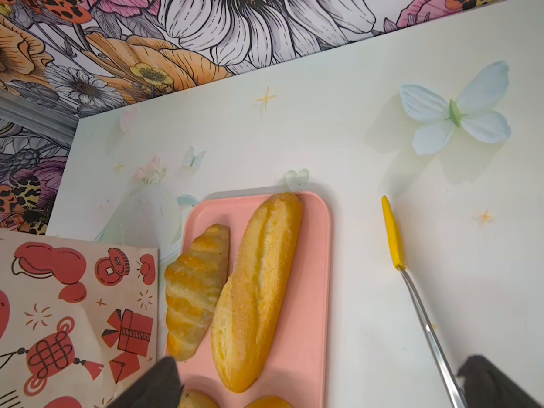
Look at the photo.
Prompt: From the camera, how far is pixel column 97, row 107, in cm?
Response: 68.9 cm.

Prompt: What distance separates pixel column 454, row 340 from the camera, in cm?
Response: 22.9 cm.

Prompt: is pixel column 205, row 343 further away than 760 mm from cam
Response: No.

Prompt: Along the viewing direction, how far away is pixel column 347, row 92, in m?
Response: 0.354 m.

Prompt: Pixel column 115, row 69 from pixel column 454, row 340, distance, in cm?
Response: 60.9 cm.

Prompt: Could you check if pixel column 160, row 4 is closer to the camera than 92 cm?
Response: Yes.

